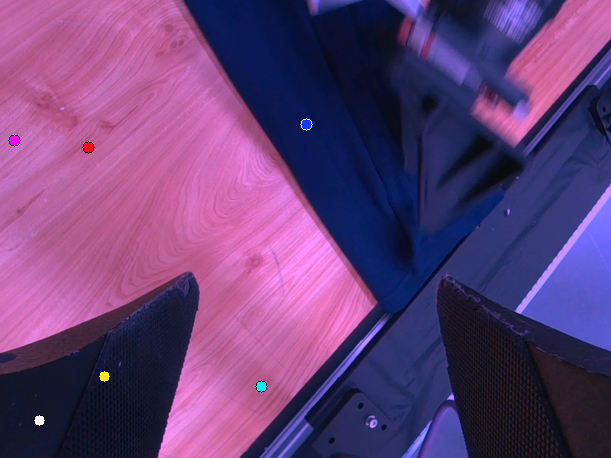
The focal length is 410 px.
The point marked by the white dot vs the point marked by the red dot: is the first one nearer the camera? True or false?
True.

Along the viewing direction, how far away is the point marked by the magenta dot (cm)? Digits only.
25.8

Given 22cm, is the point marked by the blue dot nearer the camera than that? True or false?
False.

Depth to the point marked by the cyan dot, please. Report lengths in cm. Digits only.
34.7

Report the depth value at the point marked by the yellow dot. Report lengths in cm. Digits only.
8.6

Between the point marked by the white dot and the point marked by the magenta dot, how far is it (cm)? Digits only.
25.0

